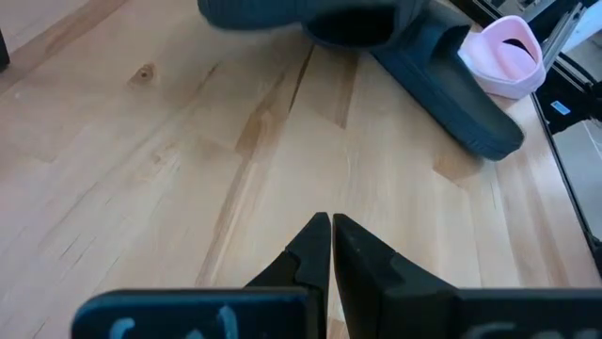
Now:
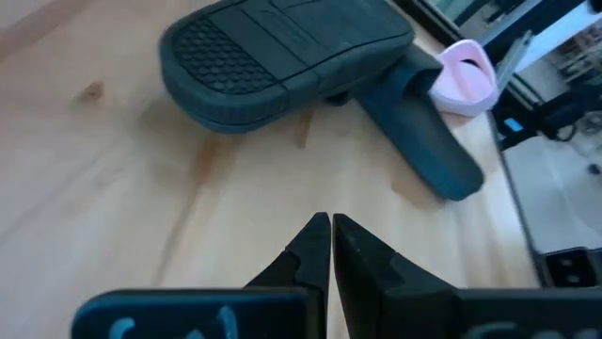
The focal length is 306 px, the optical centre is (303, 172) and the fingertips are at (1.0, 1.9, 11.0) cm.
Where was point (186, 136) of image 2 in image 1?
[233, 113]
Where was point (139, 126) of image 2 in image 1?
[191, 104]
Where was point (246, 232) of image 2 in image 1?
[293, 208]
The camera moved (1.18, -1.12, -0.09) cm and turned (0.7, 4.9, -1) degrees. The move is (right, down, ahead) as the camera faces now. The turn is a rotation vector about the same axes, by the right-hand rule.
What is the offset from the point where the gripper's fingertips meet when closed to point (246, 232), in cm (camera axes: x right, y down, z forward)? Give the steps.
In image 1: (293, 208)
Lens distortion: small
Corrected for the turn = (293, 208) rotated by (-0.7, -4.9, 1) degrees = (266, 212)
Disparity in x = 266 - 246 = 20 px
Pixels from centre = 266 - 303 = -37 px
Depth = (focal length * move right - pixels from centre * move ahead) / disparity = (306 * 1.18 - (-37) * (-0.09)) / 20 = (361.08 - 3.33) / 20 = 357.75 / 20 = 17.9 cm
Right of the camera = (x - centre x) * depth / focal length = (246 - 303) * 17.9 / 306 = -3.3 cm
Down from the camera = (y - centre y) * depth / focal length = (232 - 172) * 17.9 / 306 = 3.5 cm
From the fingertips = (right, down, depth) - fingertips = (-3.3, 3.5, 17.9) - (1.0, 1.9, 11.0) = (-4.3, 1.6, 6.9) cm
Between the fingers? no
